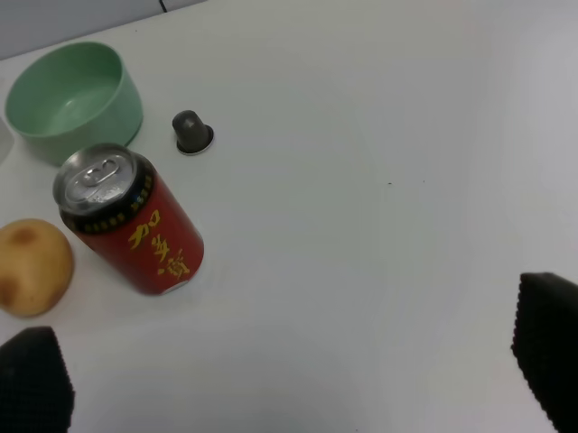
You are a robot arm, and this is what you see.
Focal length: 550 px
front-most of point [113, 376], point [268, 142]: point [113, 376]
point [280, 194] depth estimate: 452 mm
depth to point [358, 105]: 496 mm
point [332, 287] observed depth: 393 mm
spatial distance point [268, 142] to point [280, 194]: 61 mm
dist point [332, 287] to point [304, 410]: 88 mm
